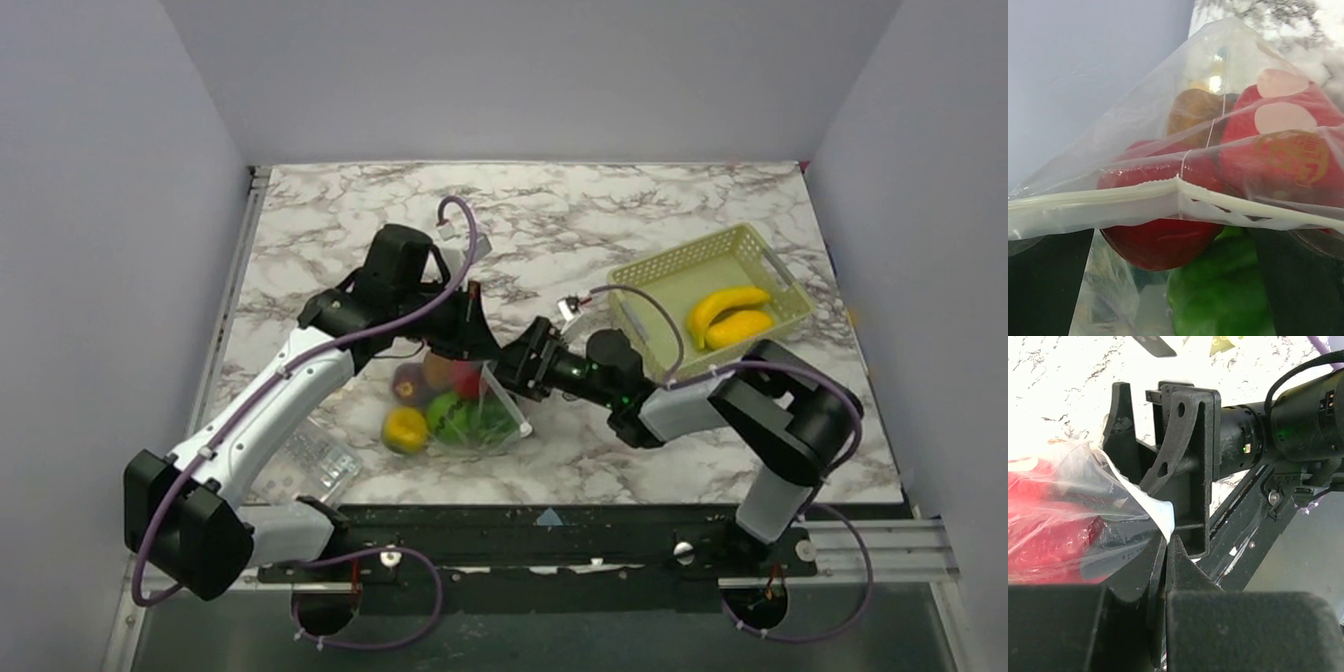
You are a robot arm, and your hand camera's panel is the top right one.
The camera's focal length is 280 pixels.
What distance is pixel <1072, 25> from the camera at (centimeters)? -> 53.7 cm.
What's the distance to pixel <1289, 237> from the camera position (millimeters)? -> 94 mm.
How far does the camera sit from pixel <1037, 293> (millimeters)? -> 90 mm.
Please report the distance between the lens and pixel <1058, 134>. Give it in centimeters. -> 61.5 cm.
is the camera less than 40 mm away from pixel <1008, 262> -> No.
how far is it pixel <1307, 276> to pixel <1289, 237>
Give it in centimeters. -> 1.6 cm.
